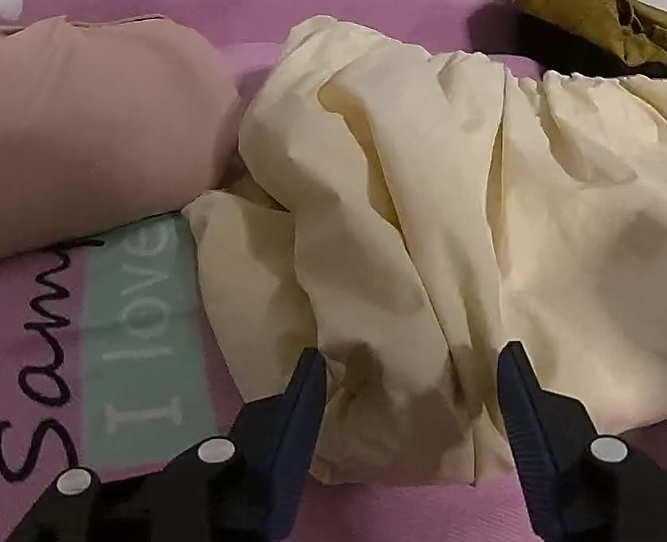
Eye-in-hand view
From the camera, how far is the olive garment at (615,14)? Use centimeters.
32.8 cm
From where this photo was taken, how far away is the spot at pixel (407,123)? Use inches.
7.1 in
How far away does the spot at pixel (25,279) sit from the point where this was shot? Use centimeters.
17.2 cm
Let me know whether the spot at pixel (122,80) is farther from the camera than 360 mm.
No
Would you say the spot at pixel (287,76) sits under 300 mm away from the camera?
Yes
